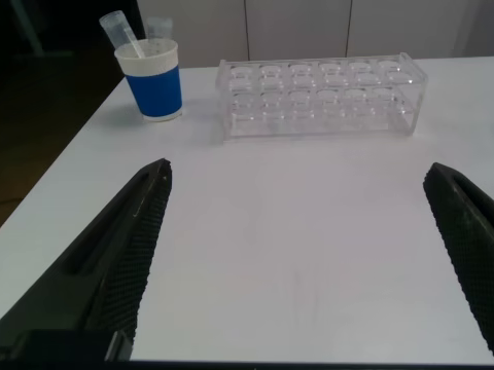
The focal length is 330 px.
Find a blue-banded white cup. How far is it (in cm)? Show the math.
Pixel: (150, 71)
Opposite edges: (145, 40), (152, 120)
Size in the image = √((152 - 145)² + (120 - 40)²) = 80 px
Real size ≈ 10.4 cm
Depth = focal length × real size / size in the image = 330 × 10.4 / 80 = 42.9 cm
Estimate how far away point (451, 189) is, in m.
0.102
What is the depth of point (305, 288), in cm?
25.7
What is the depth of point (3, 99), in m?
2.343
